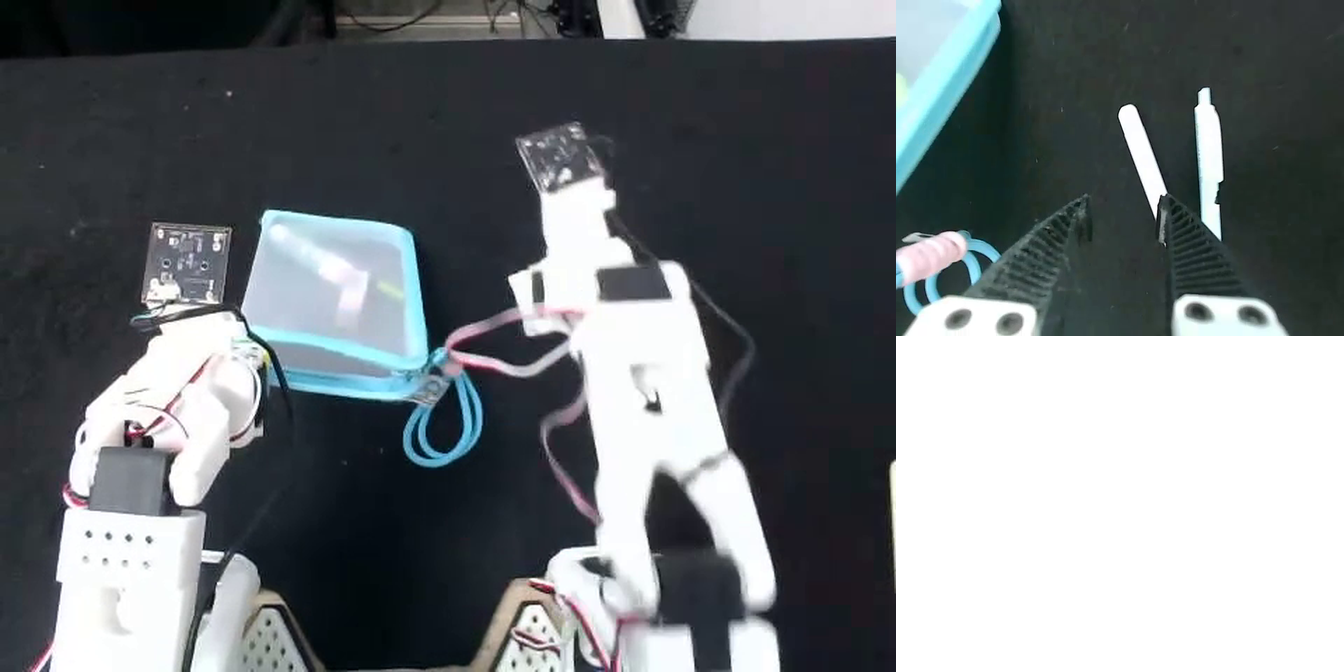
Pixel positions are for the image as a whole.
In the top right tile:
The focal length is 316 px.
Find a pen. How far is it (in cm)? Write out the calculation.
Location: (1209, 147)
Opposite edges: (1198, 164), (1222, 163)
Apparent size = sqrt((1222 - 1198)^2 + (164 - 163)^2) = 24 px
Real size ≈ 1.6 cm
Distance from the camera = focal length * real size / apparent size = 316 * 1.6 / 24 = 21.1 cm
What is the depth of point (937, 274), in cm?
20.1
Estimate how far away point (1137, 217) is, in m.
0.206
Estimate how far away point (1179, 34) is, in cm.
20.6
